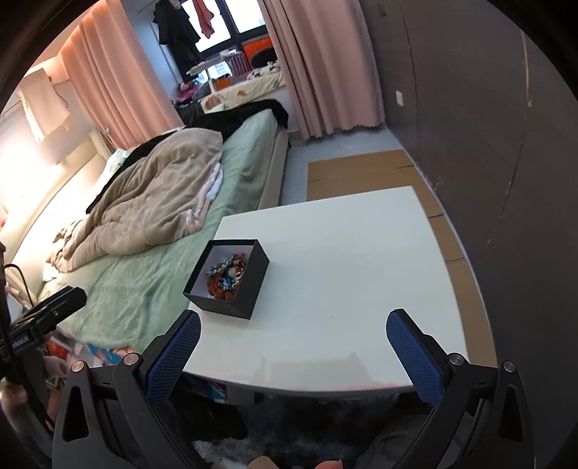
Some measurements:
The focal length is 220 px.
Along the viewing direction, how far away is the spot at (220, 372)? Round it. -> about 28 cm
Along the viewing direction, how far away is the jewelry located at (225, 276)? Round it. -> about 37 cm
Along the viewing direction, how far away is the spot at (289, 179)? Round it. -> about 140 cm
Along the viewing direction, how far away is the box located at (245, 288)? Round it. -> about 32 cm
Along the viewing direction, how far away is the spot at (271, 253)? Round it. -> about 41 cm
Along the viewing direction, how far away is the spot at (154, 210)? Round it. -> about 54 cm
